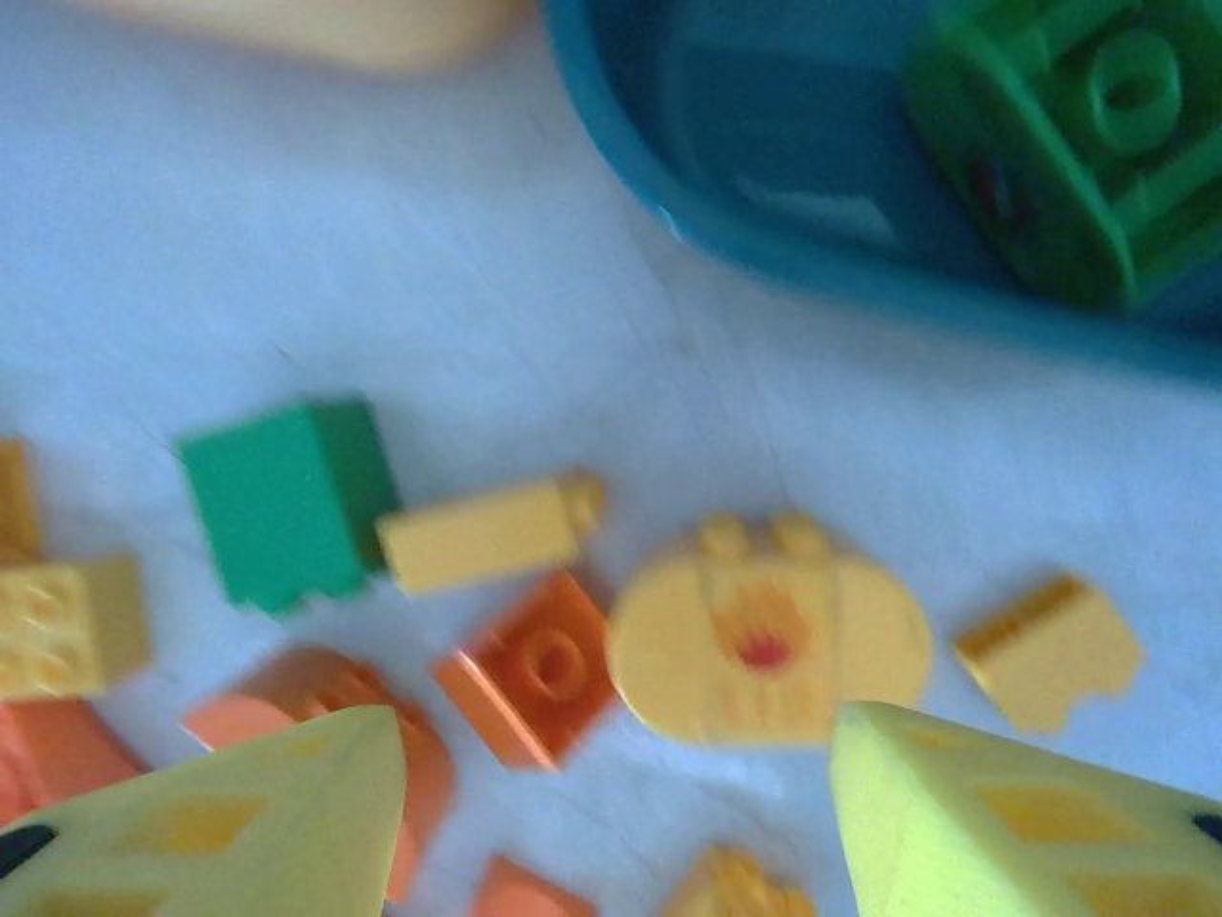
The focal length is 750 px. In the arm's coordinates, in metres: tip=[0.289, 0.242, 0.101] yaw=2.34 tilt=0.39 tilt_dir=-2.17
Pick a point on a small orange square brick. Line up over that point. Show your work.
Small orange square brick: at (545, 667)
Spot straight below the gripper: (636, 614)
Error right in the image ~ -0.021 m
Error up in the image ~ -0.014 m
Image right, in the arm's axes = (cos(yaw), sin(yaw)) = (cos(2.34), sin(2.34)) = (-0.696, 0.718)
Image up, in the arm's axes = (-sin(yaw), cos(yaw)) = (-0.718, -0.696)
Move = error right * image right + error up * image up = -0.021 * (-0.696, 0.718) + (-0.014) * (-0.718, -0.696) = (0.025, -0.005) m
Target = tip + move = (0.289, 0.242) + (0.025, -0.005) = (0.314, 0.237) m
Distance to move = sqrt(0.025**2 + (-0.005)**2) = 0.025 m
Lined up already (within 0.02 m)? 0.025 >= 0.02, so no
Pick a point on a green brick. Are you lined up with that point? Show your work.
Green brick: at (1089, 132)
Spot straight below the gripper: (636, 614)
Error right in the image ~ 0.075 m
Error up in the image ~ 0.086 m
Image right, in the arm's axes = (cos(yaw), sin(yaw)) = (cos(2.34), sin(2.34)) = (-0.696, 0.718)
Image up, in the arm's axes = (-sin(yaw), cos(yaw)) = (-0.718, -0.696)
Move = error right * image right + error up * image up = 0.075 * (-0.696, 0.718) + 0.086 * (-0.718, -0.696) = (-0.114, -0.006) m
Target = tip + move = (0.289, 0.242) + (-0.114, -0.006) = (0.175, 0.236) m
Distance to move = sqrt((-0.114)**2 + (-0.006)**2) = 0.114 m
Lined up (within 0.02 m)? 0.114 >= 0.02, so no
